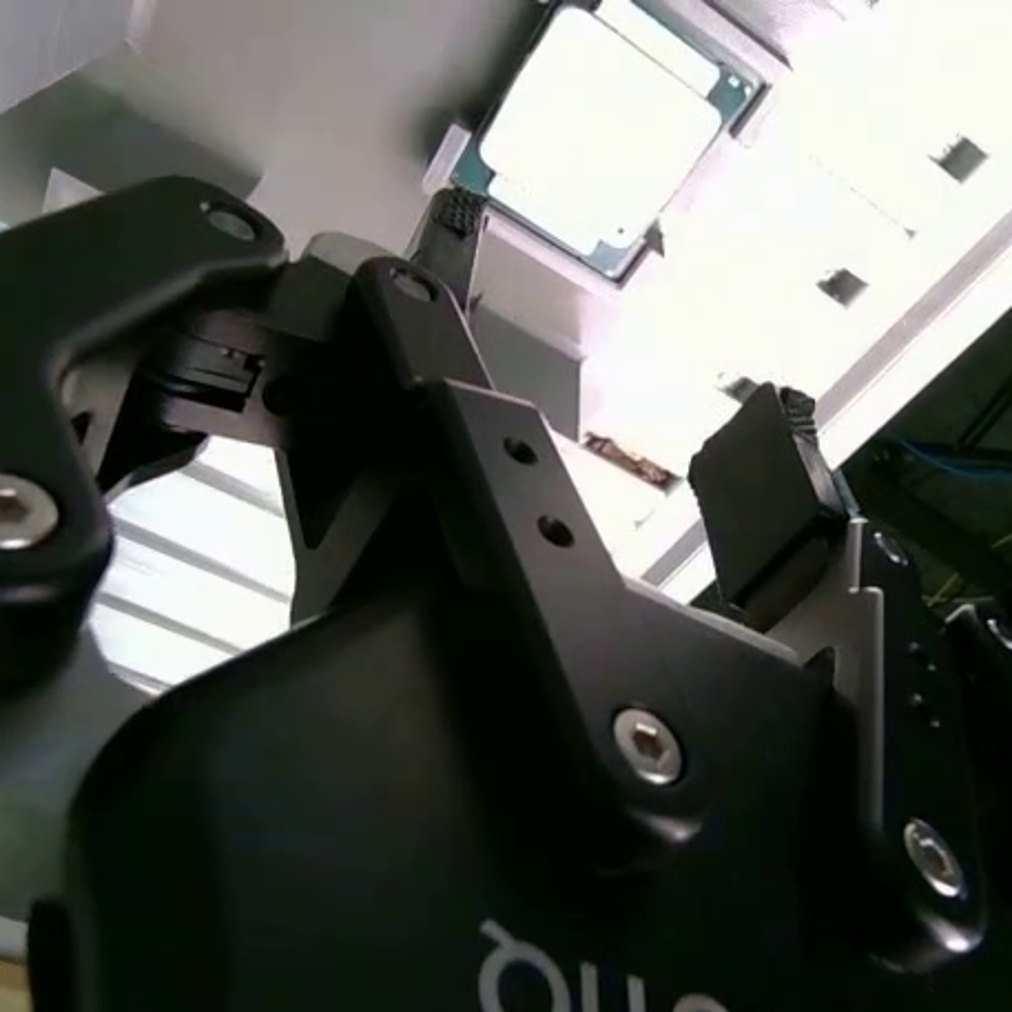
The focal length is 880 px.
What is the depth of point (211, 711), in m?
0.063
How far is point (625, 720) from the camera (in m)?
0.071
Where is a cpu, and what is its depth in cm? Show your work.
Location: (605, 122)
Edges: (517, 71), (680, 182)
Apparent size = √((680 - 517)² + (182 - 71)²) = 197 px
True size ≈ 4.3 cm
Depth = focal length × true size / apparent size = 880 × 4.3 / 197 = 19.2 cm
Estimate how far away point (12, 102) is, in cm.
15.1
